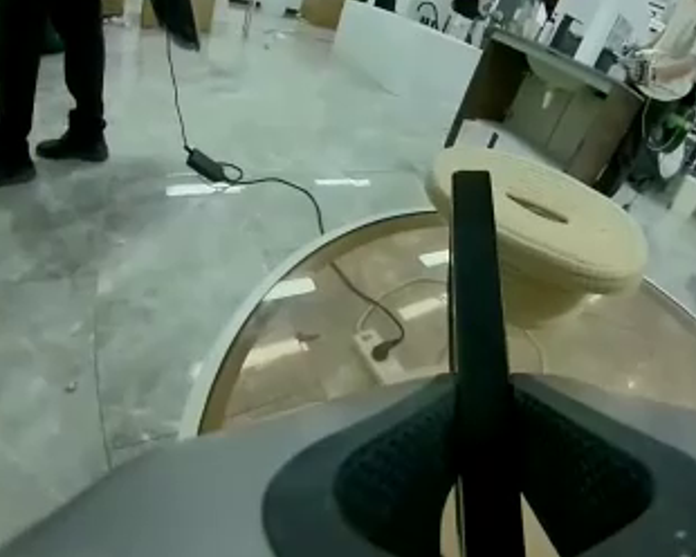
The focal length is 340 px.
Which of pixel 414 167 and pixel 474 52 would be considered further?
pixel 474 52

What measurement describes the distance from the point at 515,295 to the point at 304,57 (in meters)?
3.224

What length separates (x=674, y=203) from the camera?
89.23 inches

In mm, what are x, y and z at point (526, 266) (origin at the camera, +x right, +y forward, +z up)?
(126, 221, 6)

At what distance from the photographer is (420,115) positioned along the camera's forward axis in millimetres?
2249

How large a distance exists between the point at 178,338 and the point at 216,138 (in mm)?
953

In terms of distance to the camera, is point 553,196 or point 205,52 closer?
point 553,196

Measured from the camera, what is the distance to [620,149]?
1316mm

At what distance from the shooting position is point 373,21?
258.6 centimetres

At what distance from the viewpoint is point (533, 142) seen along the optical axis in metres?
1.723

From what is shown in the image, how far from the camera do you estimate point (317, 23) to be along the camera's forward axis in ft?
14.762

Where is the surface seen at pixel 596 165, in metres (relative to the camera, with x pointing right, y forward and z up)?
(1.233, 1.331, 0.560)

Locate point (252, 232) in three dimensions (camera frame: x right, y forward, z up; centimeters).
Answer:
(-27.8, 102.5, 12.7)

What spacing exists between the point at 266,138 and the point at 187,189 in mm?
512

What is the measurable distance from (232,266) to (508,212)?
2.604 feet

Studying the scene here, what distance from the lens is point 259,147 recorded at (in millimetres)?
1396

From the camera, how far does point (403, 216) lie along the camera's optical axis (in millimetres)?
369

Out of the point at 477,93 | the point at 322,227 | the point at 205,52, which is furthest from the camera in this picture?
the point at 205,52

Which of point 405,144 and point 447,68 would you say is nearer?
point 405,144

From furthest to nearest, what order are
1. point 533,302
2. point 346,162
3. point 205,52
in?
point 205,52
point 346,162
point 533,302

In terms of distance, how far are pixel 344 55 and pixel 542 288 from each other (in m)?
3.664

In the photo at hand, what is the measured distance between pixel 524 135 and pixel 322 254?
2030 millimetres

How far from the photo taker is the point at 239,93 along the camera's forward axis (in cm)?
179.0
